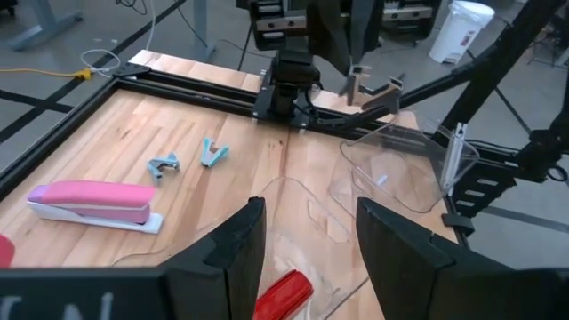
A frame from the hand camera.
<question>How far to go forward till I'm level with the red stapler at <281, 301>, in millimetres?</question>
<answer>Roughly 163 mm ahead of the tips.</answer>
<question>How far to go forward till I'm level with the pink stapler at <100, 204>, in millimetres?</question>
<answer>Roughly 231 mm ahead of the tips.</answer>
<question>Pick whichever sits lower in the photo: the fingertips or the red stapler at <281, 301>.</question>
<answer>In the photo, the red stapler at <281, 301> appears lower than the fingertips.</answer>
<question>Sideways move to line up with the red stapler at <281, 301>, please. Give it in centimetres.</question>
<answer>Roughly 1.7 cm to the left.</answer>
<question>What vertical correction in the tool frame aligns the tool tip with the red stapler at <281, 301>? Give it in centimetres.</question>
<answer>The up/down offset of the red stapler at <281, 301> from the tool axis, in the tool frame, is 21.2 cm down.</answer>
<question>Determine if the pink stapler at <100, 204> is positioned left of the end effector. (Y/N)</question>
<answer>Y.</answer>
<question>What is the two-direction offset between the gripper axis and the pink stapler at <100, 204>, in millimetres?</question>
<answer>It's 252 mm to the left and 120 mm down.</answer>
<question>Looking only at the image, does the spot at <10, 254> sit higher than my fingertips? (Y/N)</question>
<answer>N.</answer>
